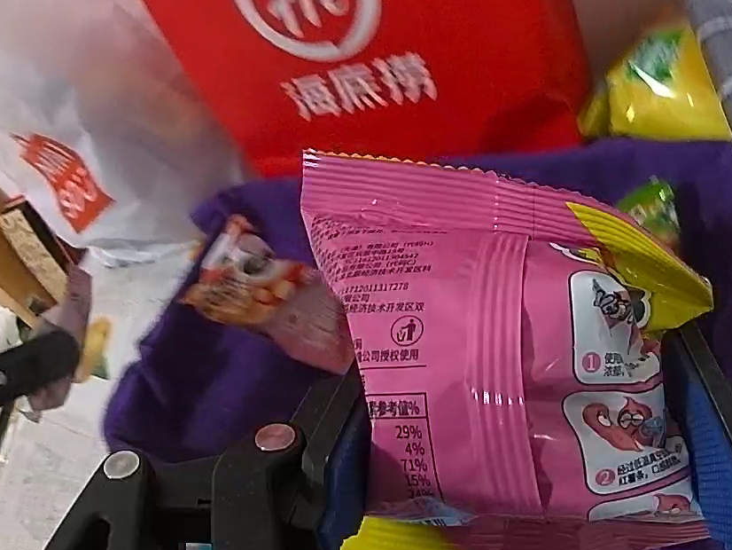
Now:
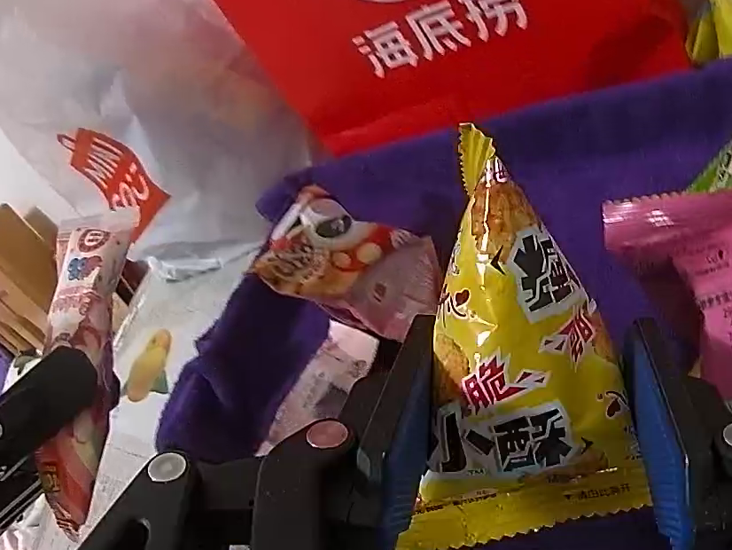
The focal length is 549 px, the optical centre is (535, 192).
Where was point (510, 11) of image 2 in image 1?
[421, 82]
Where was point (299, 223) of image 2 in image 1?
[228, 259]
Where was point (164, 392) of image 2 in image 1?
[105, 378]
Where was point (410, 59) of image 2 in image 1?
[332, 109]
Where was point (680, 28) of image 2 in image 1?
[573, 105]
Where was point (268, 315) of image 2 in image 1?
[198, 322]
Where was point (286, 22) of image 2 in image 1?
[224, 62]
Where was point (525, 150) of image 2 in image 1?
hidden
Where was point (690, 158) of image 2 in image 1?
hidden
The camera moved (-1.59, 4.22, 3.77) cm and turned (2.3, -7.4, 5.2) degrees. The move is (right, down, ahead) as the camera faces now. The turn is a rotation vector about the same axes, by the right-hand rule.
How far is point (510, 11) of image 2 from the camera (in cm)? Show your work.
In image 1: (421, 82)
Lens distortion: too large to triangulate
Estimated depth ≈ 24.6 cm
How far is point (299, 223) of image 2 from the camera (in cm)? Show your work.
In image 1: (228, 259)
Lens distortion: too large to triangulate
Estimated depth ≈ 22.1 cm
